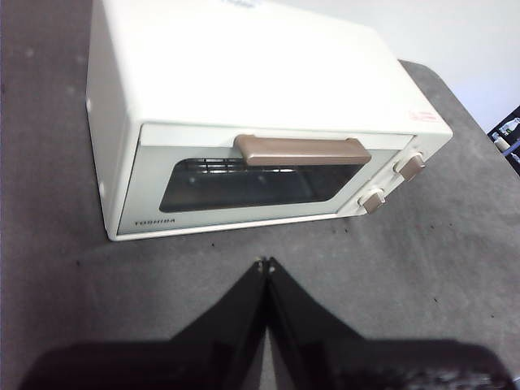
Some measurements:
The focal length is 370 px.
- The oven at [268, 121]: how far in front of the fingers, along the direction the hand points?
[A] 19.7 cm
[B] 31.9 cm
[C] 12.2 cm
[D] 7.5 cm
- [A]
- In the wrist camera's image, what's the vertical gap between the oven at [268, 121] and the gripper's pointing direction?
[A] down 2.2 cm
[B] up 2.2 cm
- [B]
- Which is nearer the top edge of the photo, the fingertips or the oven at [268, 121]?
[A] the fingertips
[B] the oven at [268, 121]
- [B]
